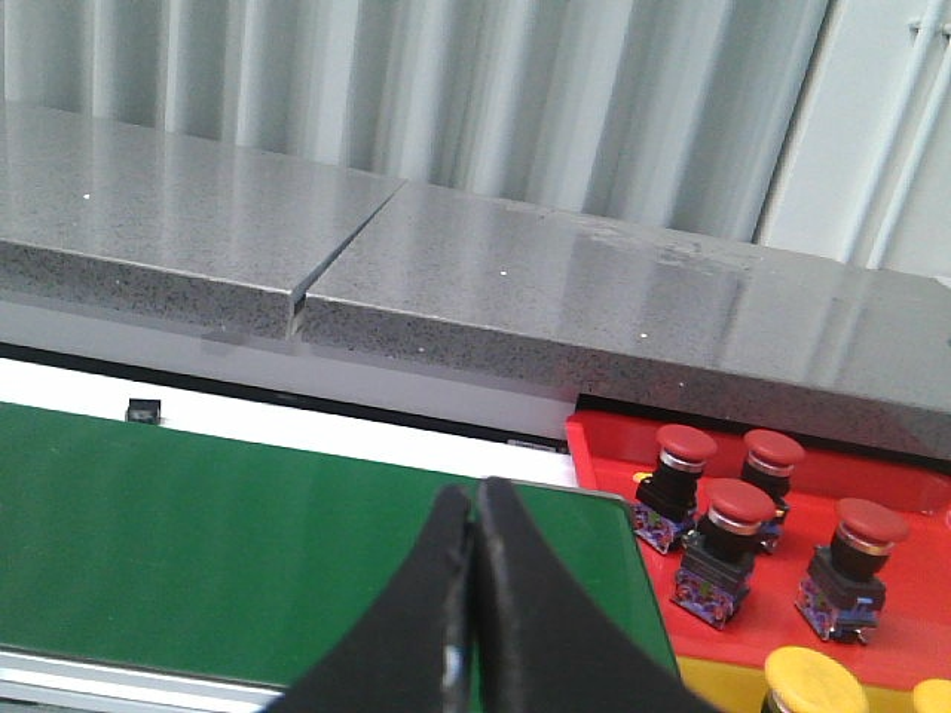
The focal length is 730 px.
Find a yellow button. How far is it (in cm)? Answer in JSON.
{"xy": [815, 670], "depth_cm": 28.5}
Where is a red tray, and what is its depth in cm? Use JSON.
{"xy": [599, 441], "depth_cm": 56.8}
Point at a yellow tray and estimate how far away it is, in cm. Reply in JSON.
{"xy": [721, 687], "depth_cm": 34.8}
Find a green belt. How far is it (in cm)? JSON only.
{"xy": [223, 520], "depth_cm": 31.8}
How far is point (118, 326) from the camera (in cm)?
55.6
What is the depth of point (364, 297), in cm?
54.8
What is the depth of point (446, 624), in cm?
7.4
